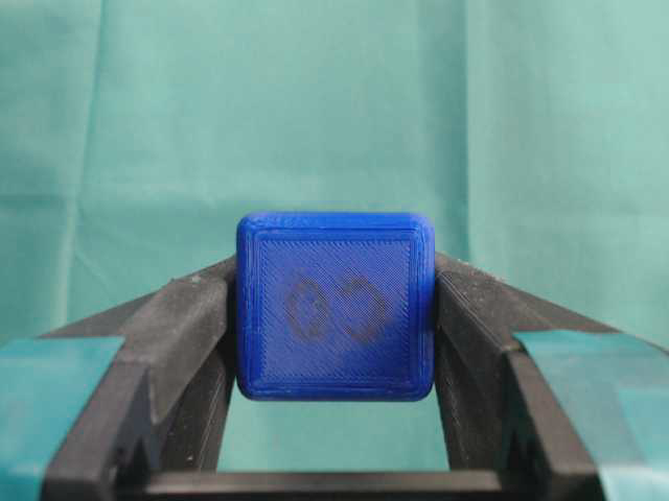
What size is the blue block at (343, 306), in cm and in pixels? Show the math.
True span ≈ 3.9 cm
Opposite edges: (238, 306), (431, 306)
Apparent span = 431 - 238 = 193 px
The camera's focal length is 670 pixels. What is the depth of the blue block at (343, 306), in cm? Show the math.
Depth = focal length · true span / apparent span = 670 · 3.9 / 193 = 13.5 cm
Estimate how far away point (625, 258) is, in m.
0.409
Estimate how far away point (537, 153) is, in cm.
42.0
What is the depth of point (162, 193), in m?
0.412
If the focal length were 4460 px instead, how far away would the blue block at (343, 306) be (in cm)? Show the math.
Depth = focal length · true span / apparent span = 4460 · 3.9 / 193 = 90.1 cm
